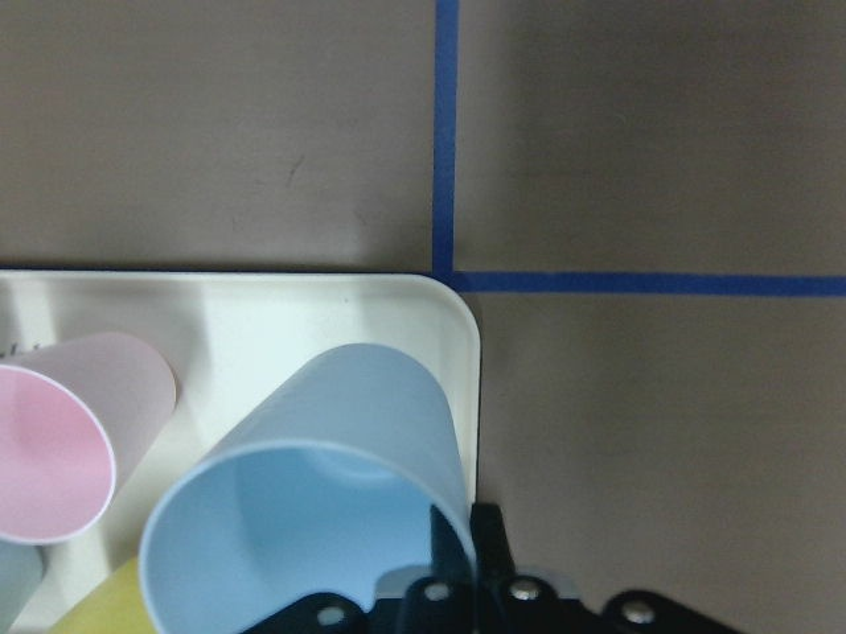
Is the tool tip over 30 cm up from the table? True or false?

False

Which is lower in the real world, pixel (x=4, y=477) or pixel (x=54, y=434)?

pixel (x=54, y=434)

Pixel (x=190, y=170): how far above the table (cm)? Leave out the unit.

0

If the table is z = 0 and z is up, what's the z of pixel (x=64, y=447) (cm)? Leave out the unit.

3

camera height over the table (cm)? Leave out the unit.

29

